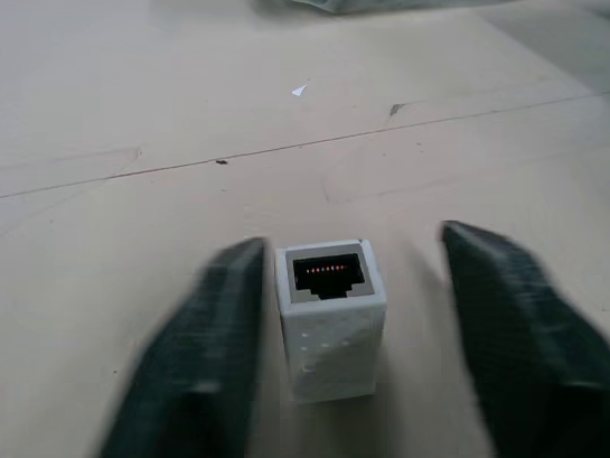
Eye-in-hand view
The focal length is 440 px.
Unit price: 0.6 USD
[request] Which is nearer to us in this shot, the surface at (474, 375) or the surface at (346, 178)?
[reply] The surface at (474, 375)
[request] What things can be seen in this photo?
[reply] A white network coupler, two dark gripper fingers, a pale worn surface with a few specks on it, and part of a greyish item at the top edge.
[request] What's the extra depth of the surface at (390, 102) beyond the white coupler seen at (330, 317)? Roughly is fine. Say it as you would aloud.
[reply] Twelve centimetres
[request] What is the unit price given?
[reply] The unit price is 0.6 USD.
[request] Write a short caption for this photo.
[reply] White network coupler standing between dark gripper fingers
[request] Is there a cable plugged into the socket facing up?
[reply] No, it's empty.
[request] Where along the depth axis is the surface at (533, 15), counting from the camera? Roughly is fine. Say it as you would aloud.
[reply] Twenty-eight centimetres
